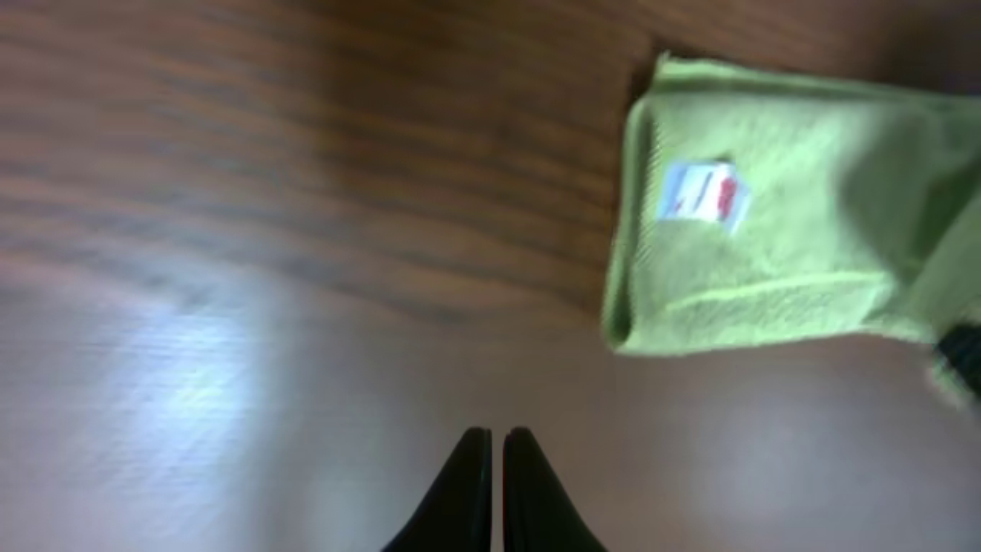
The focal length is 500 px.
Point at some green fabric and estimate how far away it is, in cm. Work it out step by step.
Position in the image: (849, 255)
Edge pixels: (789, 340), (816, 78)
Size in pixels = √((816 − 789)² + (340 − 78)²) = 263 px
Actual size ≈ 11.8 cm
Distance from the camera = focal length × actual size ÷ size in pixels = 500 × 11.8 ÷ 263 = 22.4 cm
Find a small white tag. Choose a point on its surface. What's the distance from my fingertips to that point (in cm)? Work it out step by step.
Where the fingertips would meet: pixel (489, 453), depth ≈ 9.5 cm
Small white tag: pixel (702, 190), depth ≈ 19.1 cm
Ahead = object depth − fingertip depth = 19.1 − 9.5 = 9.6 cm
Right of the fingertips ≈ 8.1 cm
Down from the fingertips ≈ -6.7 cm
Straight-line distance = √(ahead² + right² + down²) = √(9.6² + 8.1² + (-6.7)²) = 14.2 cm
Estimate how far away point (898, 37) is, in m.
0.213
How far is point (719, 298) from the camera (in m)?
0.213
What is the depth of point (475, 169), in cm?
17.2
